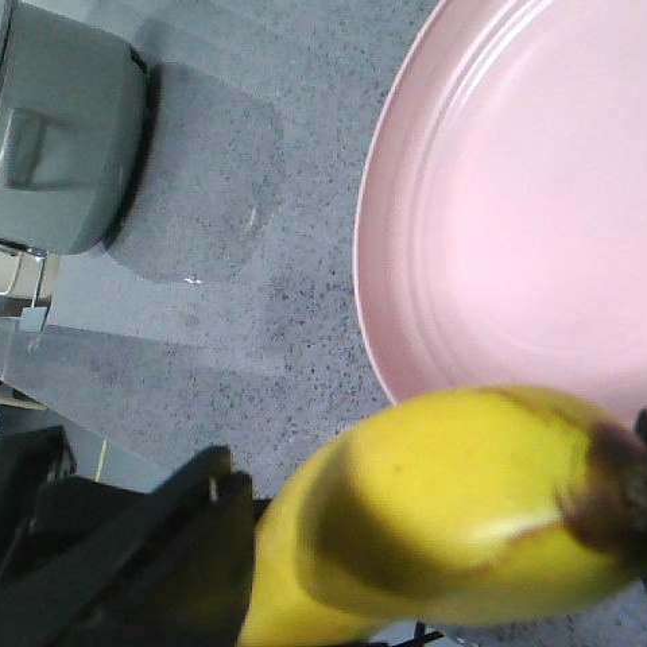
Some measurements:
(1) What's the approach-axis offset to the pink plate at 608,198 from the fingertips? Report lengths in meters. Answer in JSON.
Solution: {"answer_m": 0.119}
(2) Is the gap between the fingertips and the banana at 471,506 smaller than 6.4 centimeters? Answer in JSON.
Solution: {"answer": true}
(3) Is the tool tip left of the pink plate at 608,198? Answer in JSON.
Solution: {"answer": true}
